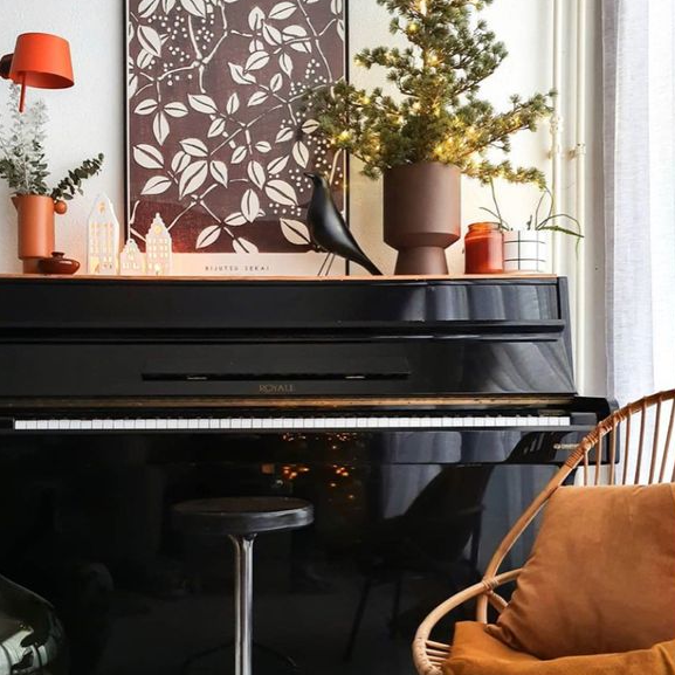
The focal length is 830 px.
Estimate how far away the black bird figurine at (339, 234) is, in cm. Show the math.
Opposite edges: (313, 173), (373, 275)
Physical span: about 37.0 cm
Span in pixels = sqrt((373 - 313)^2 + (275 - 173)^2) = 118 px
Distance = focal length * physical span / span in pixels = 830 * 37.0 / 118 = 260.3 cm
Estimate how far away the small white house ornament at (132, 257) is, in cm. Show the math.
Opposite edges: (131, 239), (131, 275)
Physical span: about 11.8 cm
Span in pixels = 275 - 239 = 36 px
Distance = focal length * physical span / span in pixels = 830 * 11.8 / 36 = 272.1 cm
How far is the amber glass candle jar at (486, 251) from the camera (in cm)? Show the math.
Opposite edges: (483, 221), (483, 274)
Physical span: about 16.6 cm
Span in pixels = 274 - 221 = 53 px
Distance = focal length * physical span / span in pixels = 830 * 16.6 / 53 = 260.0 cm
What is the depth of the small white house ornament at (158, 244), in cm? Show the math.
Opposite edges: (158, 213), (158, 275)
Physical span: about 19.9 cm
Span in pixels = 275 - 213 = 62 px
Distance = focal length * physical span / span in pixels = 830 * 19.9 / 62 = 266.4 cm
